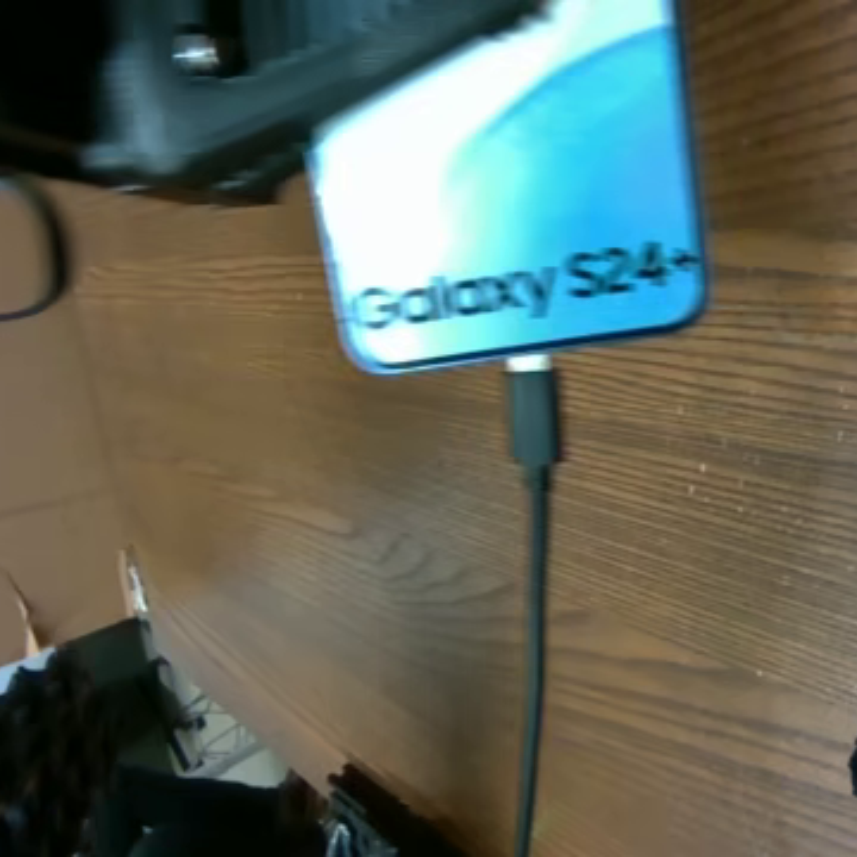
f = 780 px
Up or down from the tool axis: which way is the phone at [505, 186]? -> up
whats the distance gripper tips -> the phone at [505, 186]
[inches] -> 3.9 in
